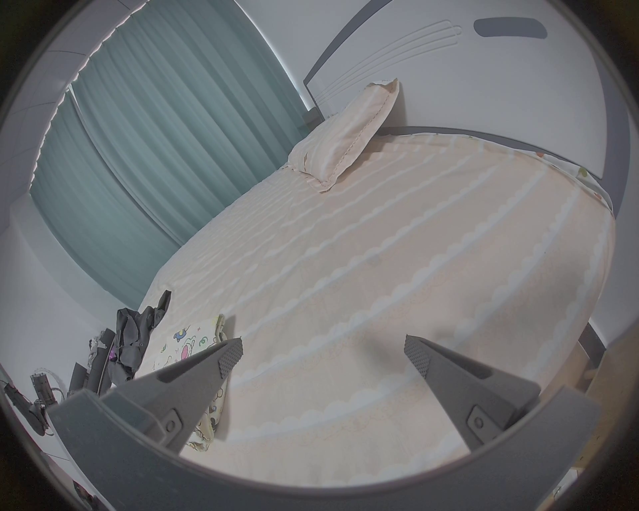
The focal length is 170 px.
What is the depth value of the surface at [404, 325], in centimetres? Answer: 15.9
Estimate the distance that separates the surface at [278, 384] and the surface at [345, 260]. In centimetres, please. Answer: 19.1
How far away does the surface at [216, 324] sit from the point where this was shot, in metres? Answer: 0.257
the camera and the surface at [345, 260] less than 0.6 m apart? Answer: Yes
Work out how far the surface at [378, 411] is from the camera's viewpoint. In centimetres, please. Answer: 11.7
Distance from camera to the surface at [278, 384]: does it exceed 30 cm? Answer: No
